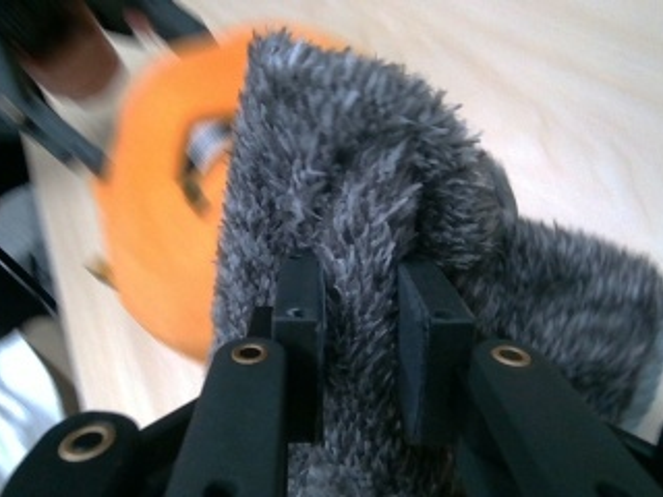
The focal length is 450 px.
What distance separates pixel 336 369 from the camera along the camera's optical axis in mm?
86

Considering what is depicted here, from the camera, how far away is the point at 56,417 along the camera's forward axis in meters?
0.30

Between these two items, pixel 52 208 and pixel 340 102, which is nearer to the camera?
pixel 340 102

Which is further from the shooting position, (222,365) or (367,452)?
(367,452)

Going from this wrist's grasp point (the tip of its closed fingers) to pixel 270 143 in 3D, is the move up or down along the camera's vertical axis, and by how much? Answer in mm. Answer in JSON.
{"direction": "up", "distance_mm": 27}

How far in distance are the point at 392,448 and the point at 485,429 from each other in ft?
0.09

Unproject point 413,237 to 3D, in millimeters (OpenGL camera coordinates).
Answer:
(16, 2, -90)

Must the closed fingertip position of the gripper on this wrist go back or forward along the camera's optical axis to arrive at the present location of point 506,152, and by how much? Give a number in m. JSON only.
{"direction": "forward", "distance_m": 0.095}

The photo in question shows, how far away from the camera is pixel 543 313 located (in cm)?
10.0

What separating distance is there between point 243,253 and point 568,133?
0.561 ft

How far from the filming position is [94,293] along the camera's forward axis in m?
0.24

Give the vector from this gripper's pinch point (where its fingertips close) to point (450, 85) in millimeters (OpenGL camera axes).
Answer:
(60, 93, -128)

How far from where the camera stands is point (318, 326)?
70 millimetres

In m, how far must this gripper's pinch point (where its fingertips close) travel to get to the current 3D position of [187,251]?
0.05

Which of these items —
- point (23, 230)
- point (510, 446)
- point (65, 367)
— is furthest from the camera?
point (23, 230)

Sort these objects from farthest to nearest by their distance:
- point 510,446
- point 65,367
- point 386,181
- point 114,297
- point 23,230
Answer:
point 23,230, point 65,367, point 114,297, point 386,181, point 510,446

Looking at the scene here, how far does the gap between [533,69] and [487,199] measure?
17.0cm

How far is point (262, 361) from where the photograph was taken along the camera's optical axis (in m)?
0.06

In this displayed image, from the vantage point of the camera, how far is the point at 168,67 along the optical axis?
6.08 inches

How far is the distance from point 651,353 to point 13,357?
403 millimetres

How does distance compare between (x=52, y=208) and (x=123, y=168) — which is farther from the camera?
(x=52, y=208)

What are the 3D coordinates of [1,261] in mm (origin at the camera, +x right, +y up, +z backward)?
(-337, -14, -440)

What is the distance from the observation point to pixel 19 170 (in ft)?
4.12

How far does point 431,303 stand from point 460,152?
0.112 feet

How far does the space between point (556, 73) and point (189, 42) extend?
17.2 cm

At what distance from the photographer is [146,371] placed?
0.21m

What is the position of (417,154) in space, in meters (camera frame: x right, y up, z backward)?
(0.016, 0.018, -0.087)
